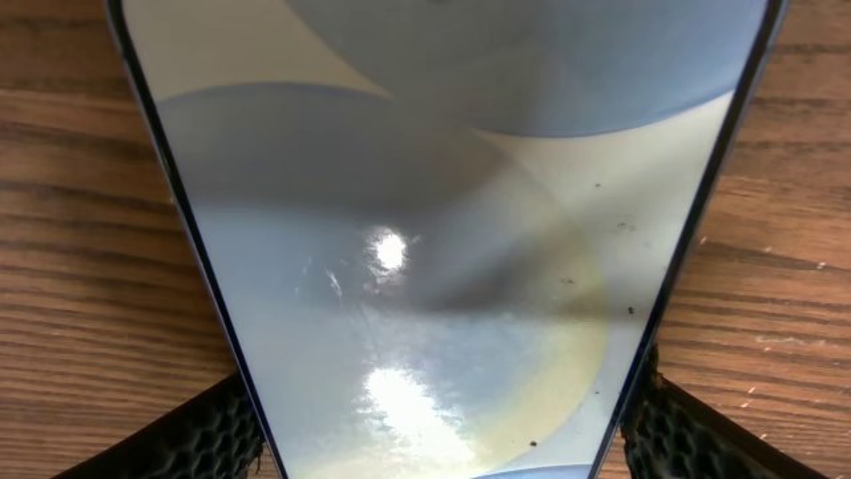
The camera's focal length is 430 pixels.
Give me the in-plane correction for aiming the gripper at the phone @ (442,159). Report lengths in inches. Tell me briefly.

Move the gripper 0.1 in right and 2.1 in up.

